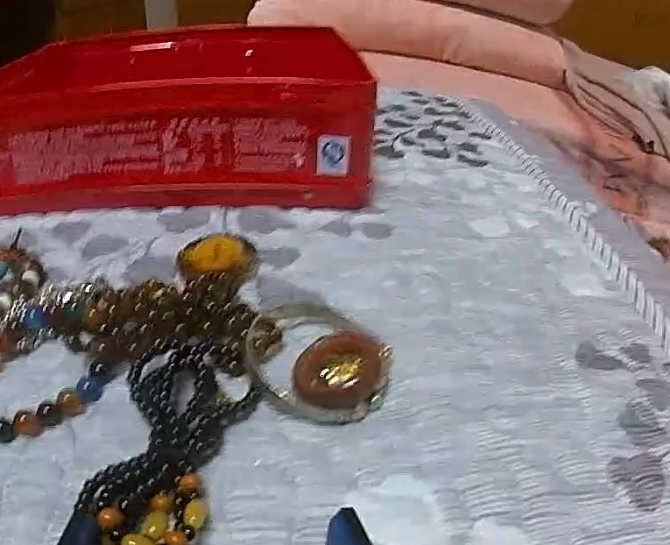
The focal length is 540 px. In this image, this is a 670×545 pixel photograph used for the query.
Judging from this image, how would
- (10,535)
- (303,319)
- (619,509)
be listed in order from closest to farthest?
1. (10,535)
2. (619,509)
3. (303,319)

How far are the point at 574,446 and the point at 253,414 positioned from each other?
0.341 feet

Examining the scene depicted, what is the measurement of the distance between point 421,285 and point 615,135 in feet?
2.54

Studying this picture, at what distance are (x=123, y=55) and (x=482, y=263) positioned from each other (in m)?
0.35

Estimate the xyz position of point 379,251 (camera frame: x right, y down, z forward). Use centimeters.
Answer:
(2.0, -1.0, 24.4)

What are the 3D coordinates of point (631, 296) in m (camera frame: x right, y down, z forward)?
(0.150, 0.003, 0.241)

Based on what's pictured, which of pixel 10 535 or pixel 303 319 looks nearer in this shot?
pixel 10 535

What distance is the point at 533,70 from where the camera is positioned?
37.44 inches

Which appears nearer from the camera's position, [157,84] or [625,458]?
[625,458]

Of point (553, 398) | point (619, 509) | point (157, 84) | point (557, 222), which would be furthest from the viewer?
point (557, 222)

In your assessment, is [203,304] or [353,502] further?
[203,304]

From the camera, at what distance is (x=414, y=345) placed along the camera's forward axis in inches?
7.53

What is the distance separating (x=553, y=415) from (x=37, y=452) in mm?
165

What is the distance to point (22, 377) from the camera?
6.22 inches

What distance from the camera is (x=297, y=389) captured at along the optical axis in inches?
6.39

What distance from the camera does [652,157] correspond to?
0.77m

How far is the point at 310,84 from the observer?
9.55 inches

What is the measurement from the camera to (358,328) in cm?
19.6

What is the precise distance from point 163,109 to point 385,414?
0.571ft

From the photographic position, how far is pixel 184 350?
17.0cm

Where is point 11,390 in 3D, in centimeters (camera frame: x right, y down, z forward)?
(-10.6, 3.6, 15.2)

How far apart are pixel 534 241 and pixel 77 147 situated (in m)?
0.24

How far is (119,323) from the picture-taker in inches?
6.77
